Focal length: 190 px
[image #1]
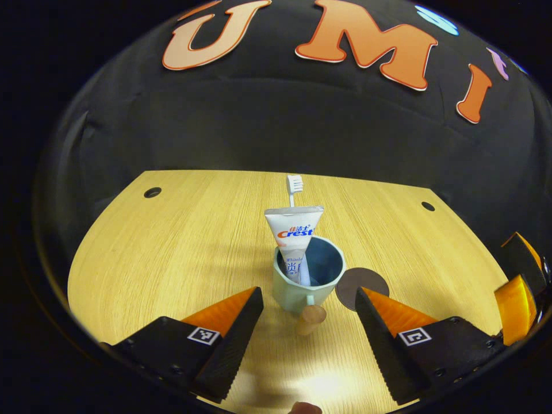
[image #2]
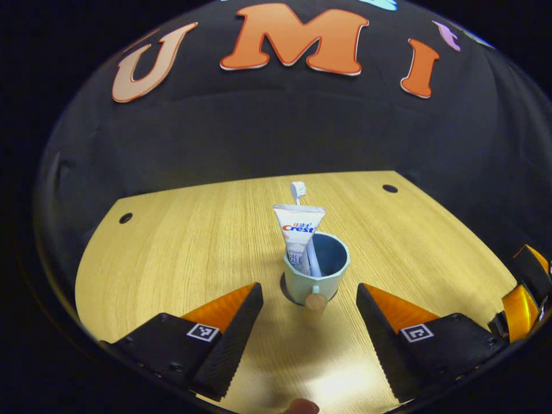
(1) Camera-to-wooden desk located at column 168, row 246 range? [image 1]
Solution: 31.1 cm
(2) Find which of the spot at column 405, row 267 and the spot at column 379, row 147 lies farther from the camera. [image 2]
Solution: The spot at column 379, row 147
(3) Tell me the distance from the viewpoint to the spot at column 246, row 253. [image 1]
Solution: 31.8 cm
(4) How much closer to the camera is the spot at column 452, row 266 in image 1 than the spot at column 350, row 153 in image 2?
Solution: 22.4 cm
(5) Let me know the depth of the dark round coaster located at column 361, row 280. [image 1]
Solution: 26.4 cm
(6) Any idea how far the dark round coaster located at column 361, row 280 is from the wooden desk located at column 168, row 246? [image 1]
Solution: 36.3 cm
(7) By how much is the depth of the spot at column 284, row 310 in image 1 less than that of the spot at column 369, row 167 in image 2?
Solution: 30.1 cm
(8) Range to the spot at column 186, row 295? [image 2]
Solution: 25.5 cm
